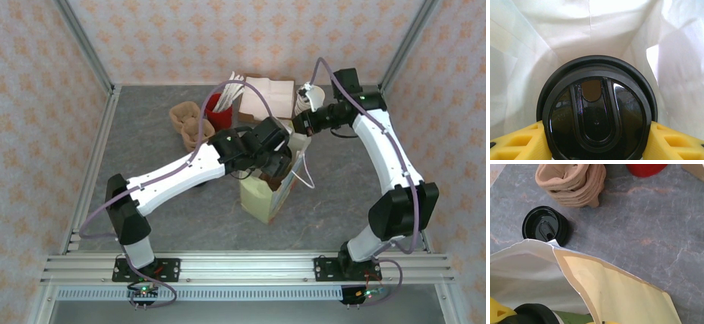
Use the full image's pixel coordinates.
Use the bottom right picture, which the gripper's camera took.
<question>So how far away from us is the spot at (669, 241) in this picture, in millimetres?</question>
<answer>I'd estimate 339 mm.</answer>
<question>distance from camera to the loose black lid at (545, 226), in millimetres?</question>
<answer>433 mm from the camera.</answer>
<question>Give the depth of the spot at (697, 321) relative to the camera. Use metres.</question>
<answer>The camera is 0.283 m from the spot at (697, 321).</answer>
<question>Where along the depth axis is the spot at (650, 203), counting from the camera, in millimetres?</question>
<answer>378 mm, roughly.</answer>
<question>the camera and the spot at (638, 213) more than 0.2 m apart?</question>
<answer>yes</answer>
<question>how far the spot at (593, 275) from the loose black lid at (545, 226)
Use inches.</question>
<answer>Just about 13.5 in.</answer>
